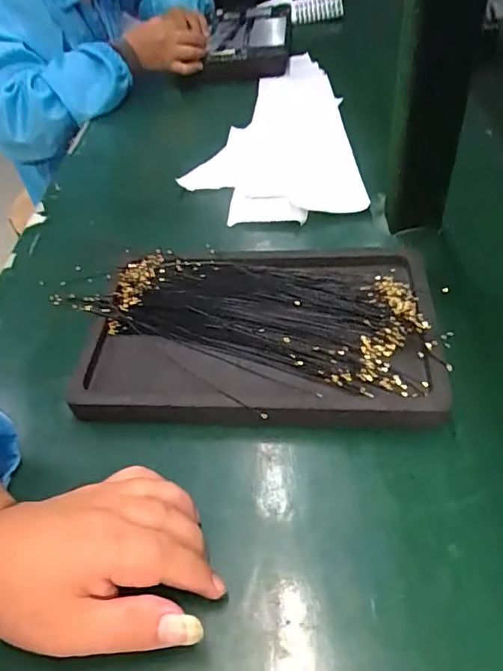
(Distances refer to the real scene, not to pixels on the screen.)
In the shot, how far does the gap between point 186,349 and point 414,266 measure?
184 millimetres

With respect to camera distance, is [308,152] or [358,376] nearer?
[358,376]

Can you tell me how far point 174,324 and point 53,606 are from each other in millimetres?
203

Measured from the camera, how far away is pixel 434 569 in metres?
0.261

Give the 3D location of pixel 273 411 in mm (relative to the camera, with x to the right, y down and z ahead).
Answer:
(14, 47, 316)

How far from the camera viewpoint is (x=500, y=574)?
258mm

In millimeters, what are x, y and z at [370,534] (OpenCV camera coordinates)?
(65, 108, 276)

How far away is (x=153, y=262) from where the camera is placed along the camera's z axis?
0.409 m

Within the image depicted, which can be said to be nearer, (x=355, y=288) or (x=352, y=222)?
(x=355, y=288)

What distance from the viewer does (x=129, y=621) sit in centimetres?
22.6

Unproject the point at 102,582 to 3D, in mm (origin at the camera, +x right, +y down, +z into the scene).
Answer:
(-67, 112, 230)

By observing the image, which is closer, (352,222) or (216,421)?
(216,421)

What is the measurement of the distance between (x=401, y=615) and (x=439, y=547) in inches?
1.63

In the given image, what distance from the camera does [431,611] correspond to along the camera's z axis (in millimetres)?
248

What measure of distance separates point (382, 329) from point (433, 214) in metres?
0.132

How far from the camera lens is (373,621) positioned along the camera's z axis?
0.813 ft

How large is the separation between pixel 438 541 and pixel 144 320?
0.800ft

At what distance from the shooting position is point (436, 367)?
32.4cm

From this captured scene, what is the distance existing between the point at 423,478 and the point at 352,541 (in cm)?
5.6

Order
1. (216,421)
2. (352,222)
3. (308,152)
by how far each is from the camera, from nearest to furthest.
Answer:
(216,421)
(352,222)
(308,152)

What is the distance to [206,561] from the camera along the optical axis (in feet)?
0.838

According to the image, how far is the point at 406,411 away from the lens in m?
0.307

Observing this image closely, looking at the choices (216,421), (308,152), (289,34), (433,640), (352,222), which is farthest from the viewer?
(308,152)
